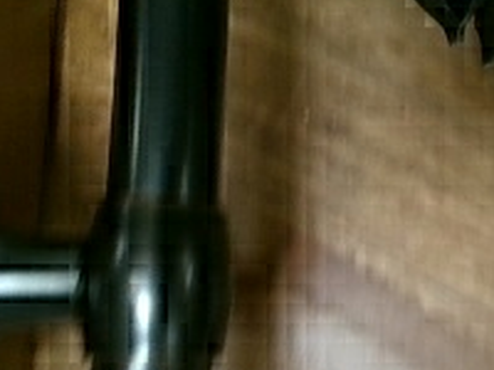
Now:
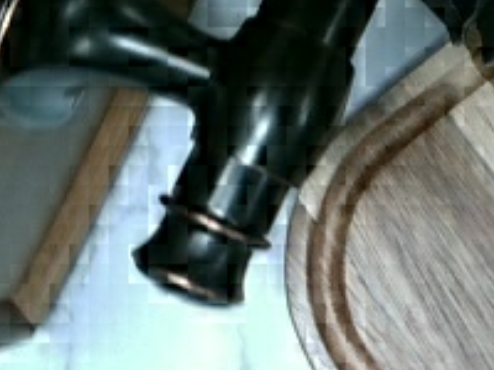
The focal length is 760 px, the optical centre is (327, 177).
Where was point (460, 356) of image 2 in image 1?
out of view
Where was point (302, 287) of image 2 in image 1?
out of view
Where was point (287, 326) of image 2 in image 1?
out of view
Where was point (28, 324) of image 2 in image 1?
out of view
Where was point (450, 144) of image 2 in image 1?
out of view
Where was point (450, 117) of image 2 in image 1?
out of view
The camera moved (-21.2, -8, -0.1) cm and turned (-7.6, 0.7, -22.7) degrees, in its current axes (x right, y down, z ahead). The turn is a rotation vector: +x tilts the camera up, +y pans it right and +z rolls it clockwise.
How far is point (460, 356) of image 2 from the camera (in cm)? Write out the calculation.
Same point in image 1: out of view, so can't triangulate
Depth by eye ≈ 21.2 cm
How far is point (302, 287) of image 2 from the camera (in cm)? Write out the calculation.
Same point in image 1: out of view, so can't triangulate
Depth by eye ≈ 21.5 cm
